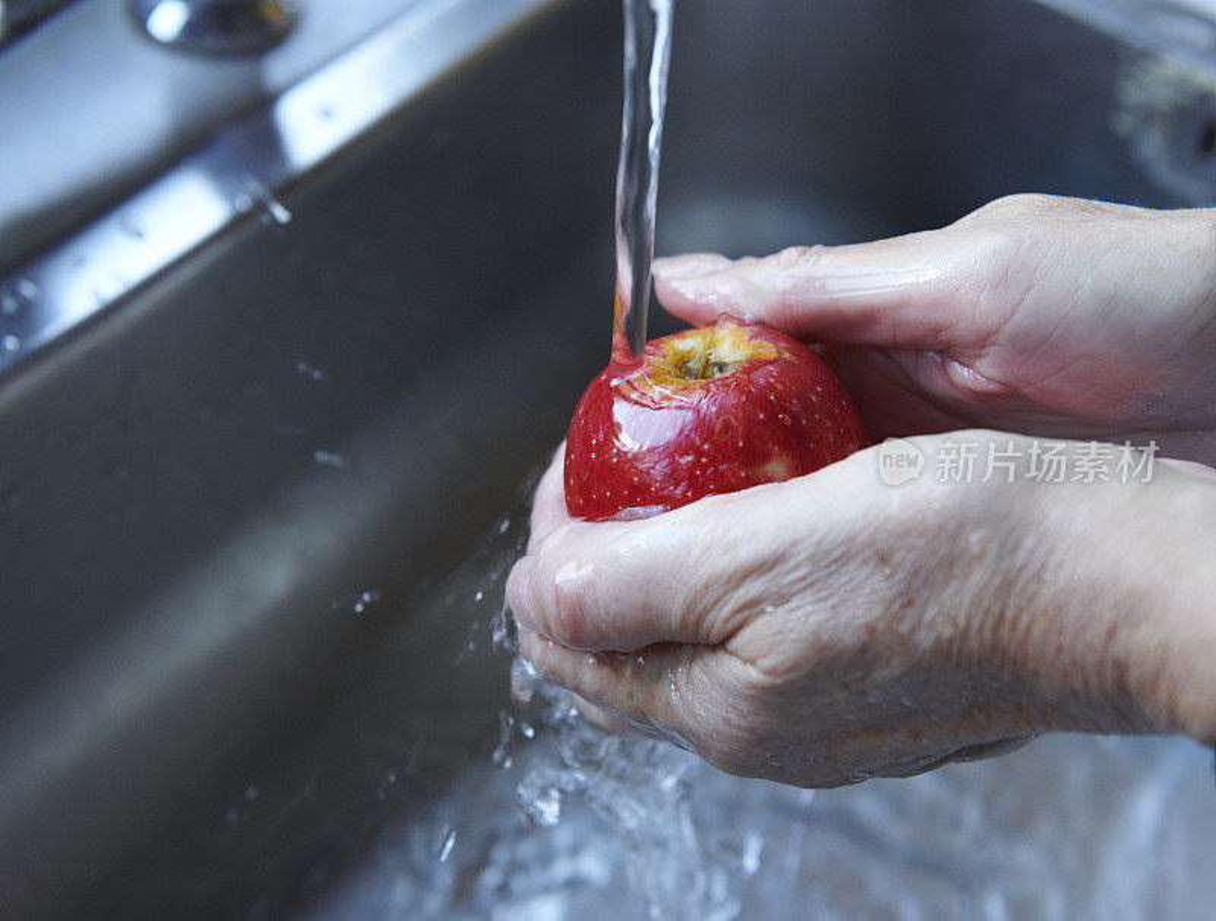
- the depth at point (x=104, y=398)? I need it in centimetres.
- I'd say 49.9 centimetres.
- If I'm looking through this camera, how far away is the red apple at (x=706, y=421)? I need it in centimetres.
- Maybe 41.9 centimetres.
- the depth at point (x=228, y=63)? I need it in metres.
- 0.563 metres or so.
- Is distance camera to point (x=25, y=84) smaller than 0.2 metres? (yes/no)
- No
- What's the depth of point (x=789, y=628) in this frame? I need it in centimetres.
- 40.3 centimetres from the camera.
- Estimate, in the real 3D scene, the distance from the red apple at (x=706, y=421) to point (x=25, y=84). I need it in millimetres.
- 264 millimetres or so.
